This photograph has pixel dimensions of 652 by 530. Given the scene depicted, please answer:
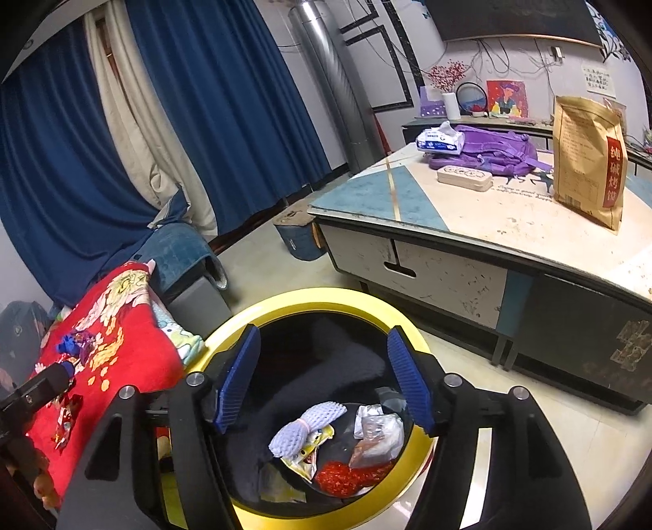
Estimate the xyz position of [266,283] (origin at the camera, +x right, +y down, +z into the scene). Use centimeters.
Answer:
(-31.9, 8.7, 134.8)

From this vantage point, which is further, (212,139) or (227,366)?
(212,139)

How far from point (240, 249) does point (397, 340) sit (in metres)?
1.861

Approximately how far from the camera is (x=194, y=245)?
1.001 metres

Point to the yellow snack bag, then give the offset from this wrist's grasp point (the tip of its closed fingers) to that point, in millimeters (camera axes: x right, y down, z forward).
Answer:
(309,451), offset (-27, 271, 208)

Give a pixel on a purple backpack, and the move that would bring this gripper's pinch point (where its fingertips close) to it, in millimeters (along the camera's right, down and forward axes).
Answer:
(488, 151), offset (498, -391, 451)

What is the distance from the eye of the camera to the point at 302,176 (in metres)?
2.149

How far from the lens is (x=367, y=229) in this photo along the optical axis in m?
0.641

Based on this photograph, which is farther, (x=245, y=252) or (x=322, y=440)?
(x=245, y=252)

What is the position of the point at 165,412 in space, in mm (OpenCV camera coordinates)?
(-54, 49, 62)

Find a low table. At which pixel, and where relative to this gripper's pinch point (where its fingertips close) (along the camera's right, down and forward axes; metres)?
(469, 204), offset (0.332, -0.183, 0.363)

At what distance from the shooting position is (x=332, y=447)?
0.360 meters

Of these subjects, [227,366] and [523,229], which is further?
[523,229]

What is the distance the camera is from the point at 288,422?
366 mm

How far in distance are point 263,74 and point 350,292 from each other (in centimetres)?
215.6

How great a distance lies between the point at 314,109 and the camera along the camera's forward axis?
1.982 m

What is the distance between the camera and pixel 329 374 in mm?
356

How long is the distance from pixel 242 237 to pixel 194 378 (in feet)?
6.981

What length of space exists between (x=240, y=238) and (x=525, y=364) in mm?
2097

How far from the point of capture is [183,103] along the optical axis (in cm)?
131.5

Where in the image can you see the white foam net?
(303, 423)

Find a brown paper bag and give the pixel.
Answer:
[588,158]
